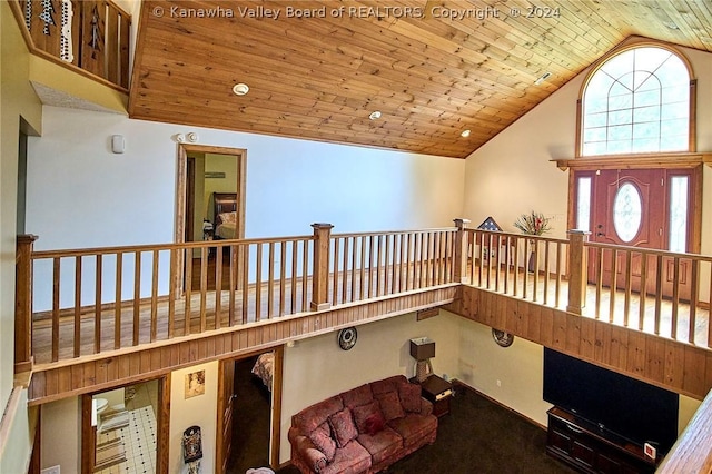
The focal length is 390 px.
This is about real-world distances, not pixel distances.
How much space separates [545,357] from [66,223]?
6.76m

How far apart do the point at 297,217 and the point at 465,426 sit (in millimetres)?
4356

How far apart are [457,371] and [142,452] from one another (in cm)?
553

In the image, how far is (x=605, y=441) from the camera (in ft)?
17.3

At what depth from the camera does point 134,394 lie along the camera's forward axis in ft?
22.3

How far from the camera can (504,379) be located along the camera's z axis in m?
6.96

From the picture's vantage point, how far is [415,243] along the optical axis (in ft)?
17.1

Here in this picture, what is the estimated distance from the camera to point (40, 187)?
388cm

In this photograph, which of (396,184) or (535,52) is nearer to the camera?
(535,52)

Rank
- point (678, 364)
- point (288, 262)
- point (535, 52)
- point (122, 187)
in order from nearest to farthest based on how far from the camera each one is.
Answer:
point (678, 364) → point (122, 187) → point (535, 52) → point (288, 262)

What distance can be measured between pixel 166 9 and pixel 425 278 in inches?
168

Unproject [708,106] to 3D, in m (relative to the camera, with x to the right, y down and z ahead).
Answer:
(4.53, -1.68, 5.02)

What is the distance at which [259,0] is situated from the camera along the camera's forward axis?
338 centimetres

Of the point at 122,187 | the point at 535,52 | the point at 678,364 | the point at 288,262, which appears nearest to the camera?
the point at 678,364

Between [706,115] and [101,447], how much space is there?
936 centimetres

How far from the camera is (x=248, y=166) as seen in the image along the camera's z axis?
5230 millimetres

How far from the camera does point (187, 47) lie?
365 centimetres

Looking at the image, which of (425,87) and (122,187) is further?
(425,87)

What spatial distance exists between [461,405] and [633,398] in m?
2.69

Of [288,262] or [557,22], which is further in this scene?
[288,262]

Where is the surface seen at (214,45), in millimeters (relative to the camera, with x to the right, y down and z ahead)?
(-1348, -1824, 3709)

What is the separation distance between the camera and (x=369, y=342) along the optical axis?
6.29m

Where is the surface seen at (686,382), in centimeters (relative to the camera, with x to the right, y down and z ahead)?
(301, 132, 355)
